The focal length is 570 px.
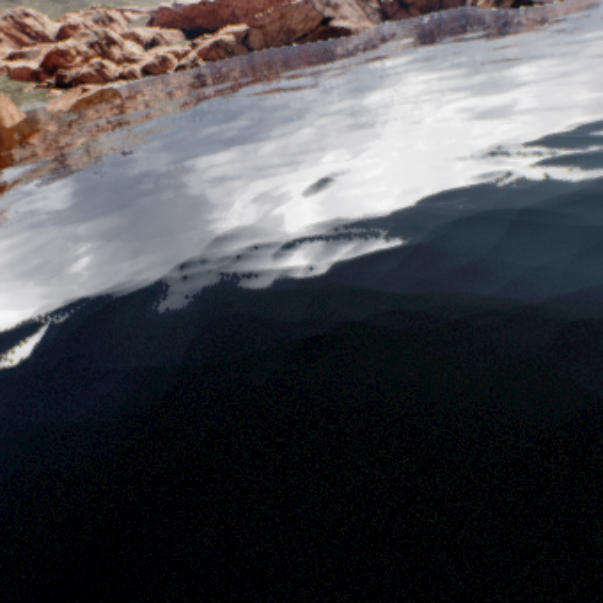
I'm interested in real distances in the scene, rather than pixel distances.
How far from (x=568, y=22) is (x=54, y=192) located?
6232 centimetres

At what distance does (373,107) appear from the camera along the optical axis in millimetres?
40767

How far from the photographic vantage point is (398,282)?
17393 millimetres

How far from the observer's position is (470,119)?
109ft

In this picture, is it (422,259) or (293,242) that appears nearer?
(422,259)

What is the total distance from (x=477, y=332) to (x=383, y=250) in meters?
5.49

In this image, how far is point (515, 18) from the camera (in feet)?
261

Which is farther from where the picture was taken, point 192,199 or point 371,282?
point 192,199

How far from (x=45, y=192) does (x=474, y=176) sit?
24427mm

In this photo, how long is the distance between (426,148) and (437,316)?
16.5 m

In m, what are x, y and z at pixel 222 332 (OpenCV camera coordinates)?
(-2.30, 0.84, 16.12)

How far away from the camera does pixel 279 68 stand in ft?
236

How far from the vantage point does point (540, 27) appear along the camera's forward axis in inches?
2622

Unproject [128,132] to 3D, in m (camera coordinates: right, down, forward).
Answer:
(-15.28, -14.95, 47.24)

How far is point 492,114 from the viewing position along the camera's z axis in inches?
1331

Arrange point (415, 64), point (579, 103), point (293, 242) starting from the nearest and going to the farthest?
1. point (293, 242)
2. point (579, 103)
3. point (415, 64)

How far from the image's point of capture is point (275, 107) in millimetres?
47004

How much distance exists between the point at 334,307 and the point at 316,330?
1.22m

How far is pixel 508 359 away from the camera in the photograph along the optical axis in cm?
1375

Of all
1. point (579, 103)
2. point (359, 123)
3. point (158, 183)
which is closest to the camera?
point (158, 183)

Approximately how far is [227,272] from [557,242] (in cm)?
1043

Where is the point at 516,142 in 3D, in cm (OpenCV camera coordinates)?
(1015, -772, 2820)

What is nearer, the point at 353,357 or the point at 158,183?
the point at 353,357
